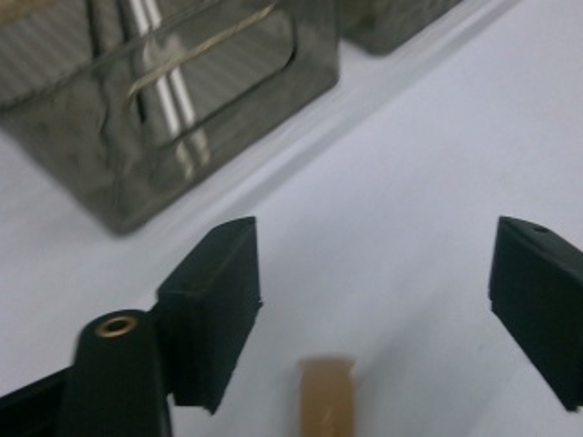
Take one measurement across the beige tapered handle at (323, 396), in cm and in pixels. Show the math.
Actual size: about 1.7 cm
Opposite edges: (303, 396), (352, 396)
Apparent size = 352 - 303 = 49 px
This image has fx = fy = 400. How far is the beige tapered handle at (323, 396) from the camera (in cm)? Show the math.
Distance = focal length * actual size / apparent size = 400 * 1.7 / 49 = 13.9 cm
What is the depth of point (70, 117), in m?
0.132
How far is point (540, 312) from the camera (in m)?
0.080
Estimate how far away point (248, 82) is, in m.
0.184
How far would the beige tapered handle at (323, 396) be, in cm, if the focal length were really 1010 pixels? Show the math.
Distance = focal length * actual size / apparent size = 1010 * 1.7 / 49 = 35.0 cm
